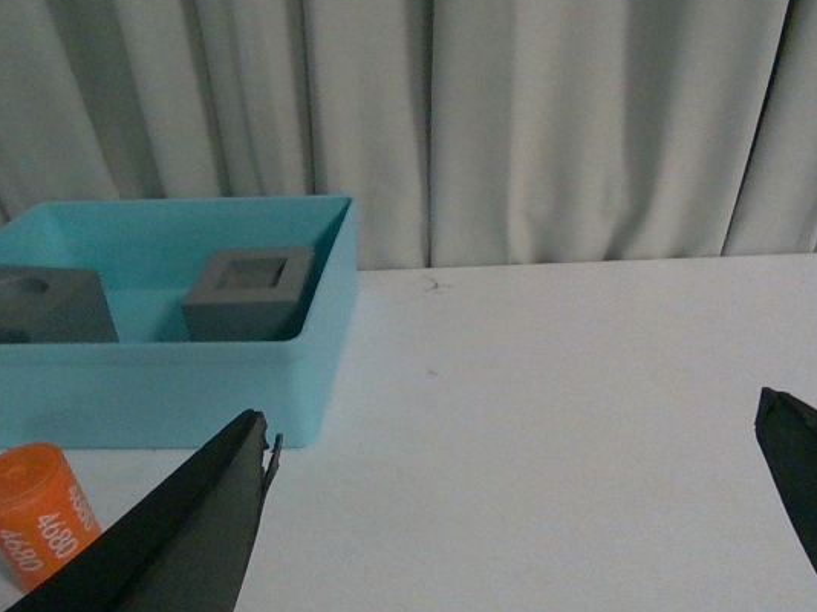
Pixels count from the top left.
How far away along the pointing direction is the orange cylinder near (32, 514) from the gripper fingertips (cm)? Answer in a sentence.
The along-axis distance from the fingertips to the orange cylinder near (32, 514) works out to 13.8 centimetres.
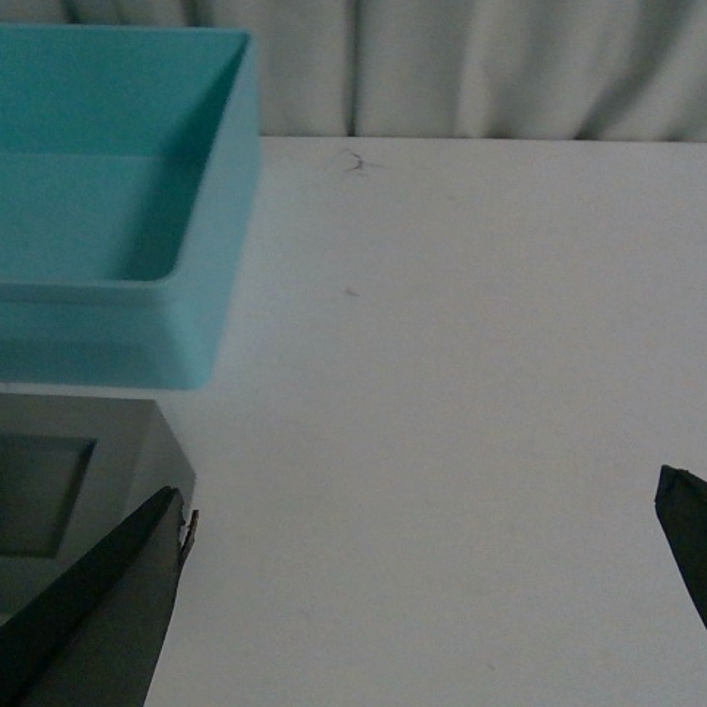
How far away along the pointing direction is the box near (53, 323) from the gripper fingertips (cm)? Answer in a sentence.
The along-axis distance from the fingertips to the box near (53, 323) works out to 18.4 centimetres.
